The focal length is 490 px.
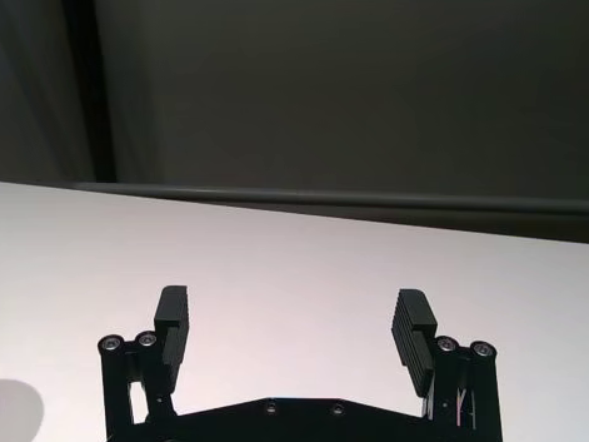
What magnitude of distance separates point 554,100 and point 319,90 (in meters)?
0.390

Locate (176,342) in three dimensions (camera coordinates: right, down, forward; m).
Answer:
(-0.037, 0.038, 0.151)

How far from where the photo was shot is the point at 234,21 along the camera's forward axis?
0.816 m

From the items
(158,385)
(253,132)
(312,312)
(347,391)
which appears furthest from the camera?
(253,132)

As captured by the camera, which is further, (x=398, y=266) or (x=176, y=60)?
(x=176, y=60)

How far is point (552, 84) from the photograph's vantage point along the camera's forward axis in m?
0.841

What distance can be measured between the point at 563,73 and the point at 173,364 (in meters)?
0.879

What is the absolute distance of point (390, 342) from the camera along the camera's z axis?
1.060 feet

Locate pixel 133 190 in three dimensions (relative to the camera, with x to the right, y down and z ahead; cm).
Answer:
(-26.5, -4.9, 79.3)

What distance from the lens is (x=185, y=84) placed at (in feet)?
2.862

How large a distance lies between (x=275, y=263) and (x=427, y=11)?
0.579 meters

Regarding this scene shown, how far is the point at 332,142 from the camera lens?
0.909 meters

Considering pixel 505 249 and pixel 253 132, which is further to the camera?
pixel 253 132

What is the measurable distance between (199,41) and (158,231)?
0.506m

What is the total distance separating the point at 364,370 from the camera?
0.988 ft

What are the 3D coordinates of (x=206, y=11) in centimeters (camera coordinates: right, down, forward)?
(-14.5, -34.2, 81.1)

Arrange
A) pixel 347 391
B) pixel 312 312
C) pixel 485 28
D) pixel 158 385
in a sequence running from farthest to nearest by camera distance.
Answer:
1. pixel 485 28
2. pixel 312 312
3. pixel 347 391
4. pixel 158 385

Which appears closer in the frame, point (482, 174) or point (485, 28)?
point (485, 28)

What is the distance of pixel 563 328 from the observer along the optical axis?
1.130ft

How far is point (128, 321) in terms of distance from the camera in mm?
329

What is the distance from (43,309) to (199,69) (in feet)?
2.020

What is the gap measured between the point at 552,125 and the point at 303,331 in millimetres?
736

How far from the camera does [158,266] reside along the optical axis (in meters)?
0.389
